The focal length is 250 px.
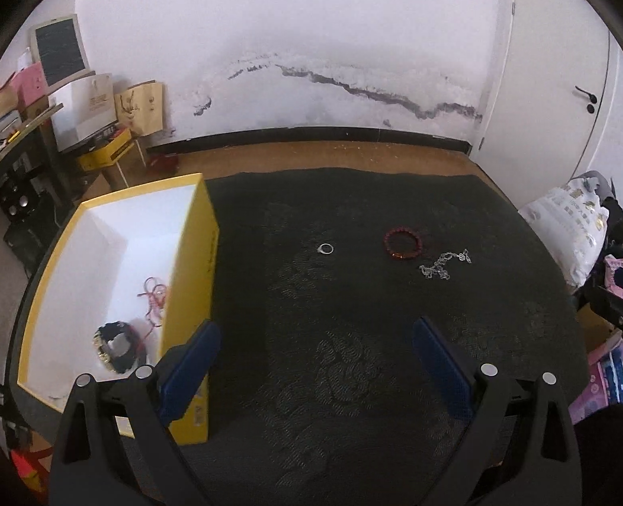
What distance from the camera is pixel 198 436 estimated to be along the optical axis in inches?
6.53

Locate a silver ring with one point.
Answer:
(325, 248)

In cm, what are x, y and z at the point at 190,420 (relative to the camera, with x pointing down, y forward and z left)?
(14.8, 16.0, 10.7)

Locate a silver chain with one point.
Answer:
(444, 274)

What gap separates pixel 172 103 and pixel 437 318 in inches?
68.17

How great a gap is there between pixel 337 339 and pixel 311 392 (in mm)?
69

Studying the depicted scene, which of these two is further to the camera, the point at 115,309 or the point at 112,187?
the point at 112,187

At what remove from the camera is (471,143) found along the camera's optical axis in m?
1.52

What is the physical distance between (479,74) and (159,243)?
207.9 centimetres

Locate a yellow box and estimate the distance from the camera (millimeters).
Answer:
(194, 279), 241 millimeters

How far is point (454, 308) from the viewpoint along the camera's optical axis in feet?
0.95

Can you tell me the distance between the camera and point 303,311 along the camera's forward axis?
0.950 ft

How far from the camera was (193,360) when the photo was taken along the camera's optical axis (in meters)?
0.08

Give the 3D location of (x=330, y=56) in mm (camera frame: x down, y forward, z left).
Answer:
(-1159, 1103, -110)

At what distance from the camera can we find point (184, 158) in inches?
55.80

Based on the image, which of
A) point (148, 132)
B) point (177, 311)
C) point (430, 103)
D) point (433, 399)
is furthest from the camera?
point (430, 103)

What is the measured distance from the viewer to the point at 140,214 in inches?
12.30

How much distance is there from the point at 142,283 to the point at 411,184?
1.731 ft

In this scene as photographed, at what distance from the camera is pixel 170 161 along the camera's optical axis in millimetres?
1263

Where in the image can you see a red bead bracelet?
(403,243)

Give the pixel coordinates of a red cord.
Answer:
(154, 295)

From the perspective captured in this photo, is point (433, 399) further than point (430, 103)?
No
